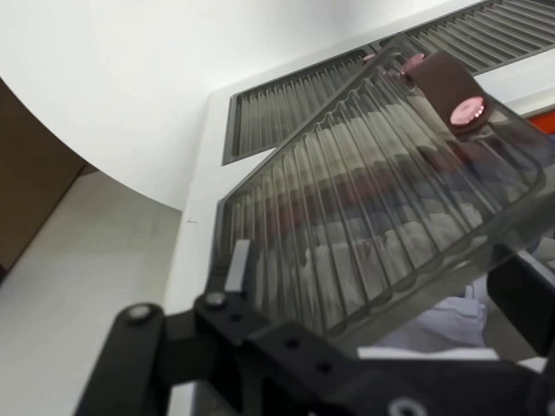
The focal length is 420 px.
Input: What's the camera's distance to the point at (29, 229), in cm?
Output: 114 centimetres
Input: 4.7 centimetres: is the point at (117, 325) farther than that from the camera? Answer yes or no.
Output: Yes
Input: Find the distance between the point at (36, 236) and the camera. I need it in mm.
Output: 1183 millimetres
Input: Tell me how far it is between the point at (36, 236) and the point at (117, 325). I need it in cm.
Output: 124 centimetres
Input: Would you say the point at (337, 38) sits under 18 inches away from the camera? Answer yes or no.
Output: No
